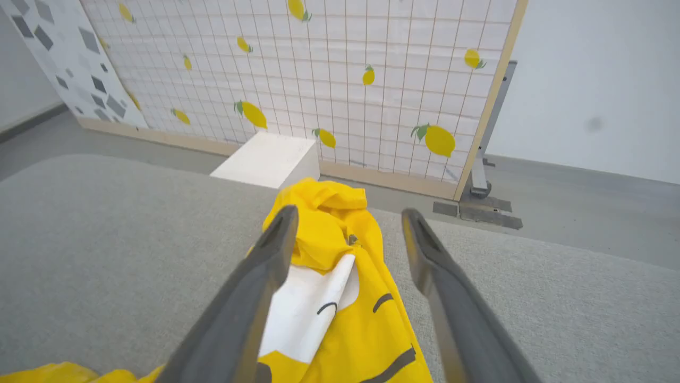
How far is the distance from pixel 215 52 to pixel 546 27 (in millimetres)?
866

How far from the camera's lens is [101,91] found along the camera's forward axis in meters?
1.024

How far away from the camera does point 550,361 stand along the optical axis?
0.596ft

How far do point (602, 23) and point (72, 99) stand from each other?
74.93 inches

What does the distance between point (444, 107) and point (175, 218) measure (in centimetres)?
60.3

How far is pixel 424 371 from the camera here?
16.3 cm

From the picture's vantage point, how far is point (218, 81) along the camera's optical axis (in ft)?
2.651

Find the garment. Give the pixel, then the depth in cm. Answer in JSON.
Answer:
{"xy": [340, 318], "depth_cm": 19.2}

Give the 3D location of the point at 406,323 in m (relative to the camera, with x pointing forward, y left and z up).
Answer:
(0.190, -0.049, -0.097)

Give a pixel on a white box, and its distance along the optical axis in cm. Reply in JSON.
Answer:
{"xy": [265, 159], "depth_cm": 76.6}

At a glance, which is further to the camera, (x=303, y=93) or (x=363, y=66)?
(x=303, y=93)

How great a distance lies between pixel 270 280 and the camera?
0.258 feet

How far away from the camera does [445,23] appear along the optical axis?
1.724 ft

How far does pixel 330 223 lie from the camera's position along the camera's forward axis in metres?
0.229

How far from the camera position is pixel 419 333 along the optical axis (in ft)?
0.649

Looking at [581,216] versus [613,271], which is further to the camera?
[581,216]

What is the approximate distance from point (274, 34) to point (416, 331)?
71.8cm

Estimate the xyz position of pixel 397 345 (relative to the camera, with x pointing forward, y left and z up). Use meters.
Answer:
(0.165, -0.036, -0.099)

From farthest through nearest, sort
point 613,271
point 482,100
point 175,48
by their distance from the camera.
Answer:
point 175,48
point 482,100
point 613,271
